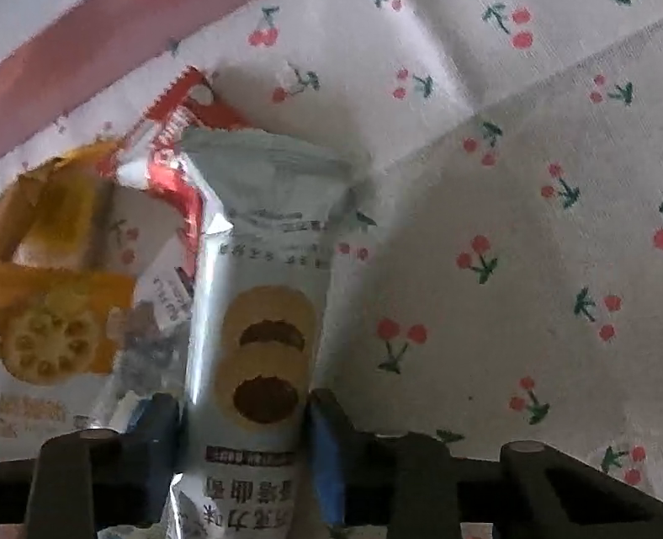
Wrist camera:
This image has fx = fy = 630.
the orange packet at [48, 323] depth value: 17.7 centimetres
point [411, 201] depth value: 17.6 centimetres
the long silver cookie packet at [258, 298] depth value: 12.5 centimetres
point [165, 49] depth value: 22.7 centimetres
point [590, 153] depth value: 15.8 centimetres
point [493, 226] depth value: 16.5 centimetres
